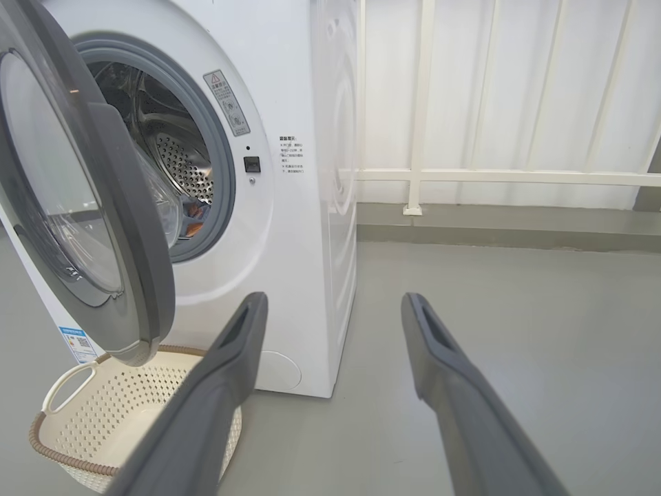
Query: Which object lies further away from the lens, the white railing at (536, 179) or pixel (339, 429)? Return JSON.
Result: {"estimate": "white railing at (536, 179)"}
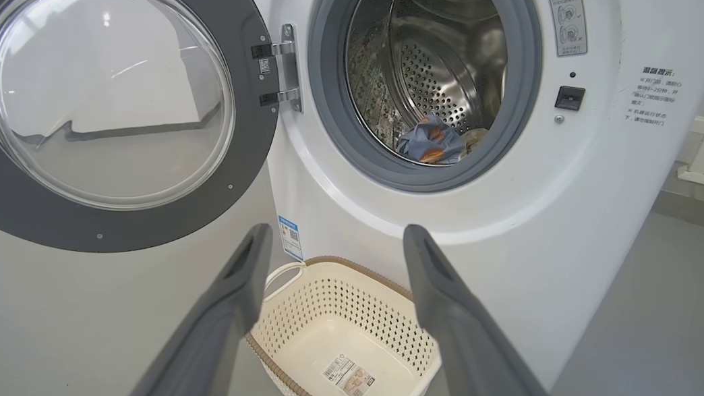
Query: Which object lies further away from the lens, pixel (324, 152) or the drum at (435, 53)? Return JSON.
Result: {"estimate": "drum at (435, 53)"}
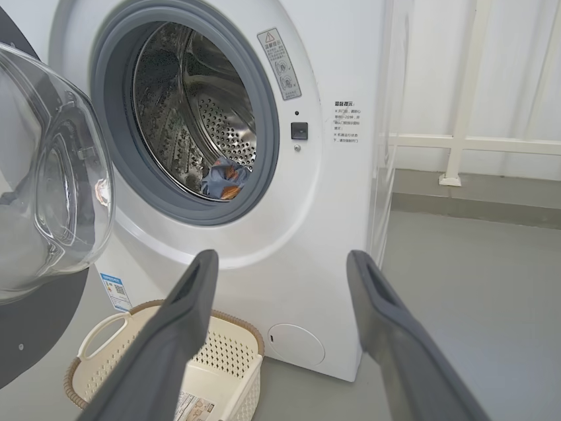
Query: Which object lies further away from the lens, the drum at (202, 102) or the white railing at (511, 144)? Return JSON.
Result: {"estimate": "white railing"}
